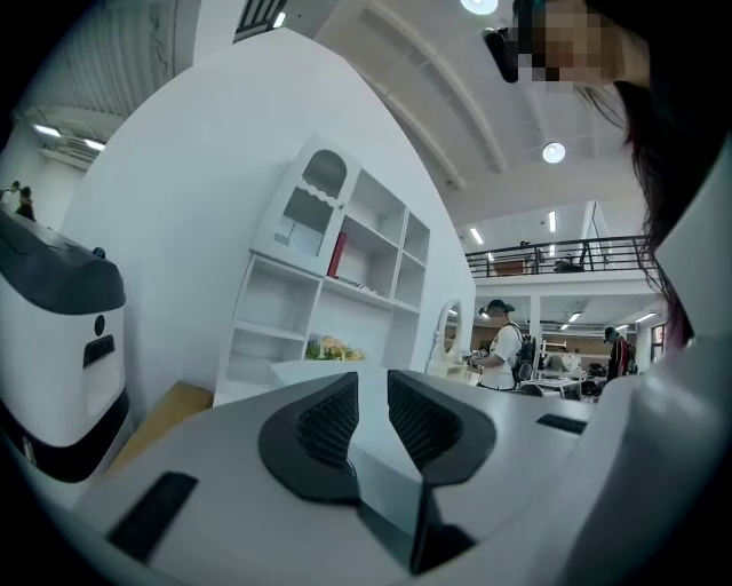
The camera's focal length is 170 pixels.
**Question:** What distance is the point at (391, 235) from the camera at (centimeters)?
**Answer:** Maybe 105.2 centimeters.

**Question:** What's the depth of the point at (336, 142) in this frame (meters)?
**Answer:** The point at (336, 142) sits about 0.955 meters away.

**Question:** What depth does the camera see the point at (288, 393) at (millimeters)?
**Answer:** That's 80 millimeters.

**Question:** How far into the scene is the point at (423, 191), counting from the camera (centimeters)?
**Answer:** The depth is 163.1 centimeters.

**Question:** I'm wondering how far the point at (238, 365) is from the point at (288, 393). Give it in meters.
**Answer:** It comes to 0.728 meters.

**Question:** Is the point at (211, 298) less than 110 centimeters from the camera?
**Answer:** Yes.

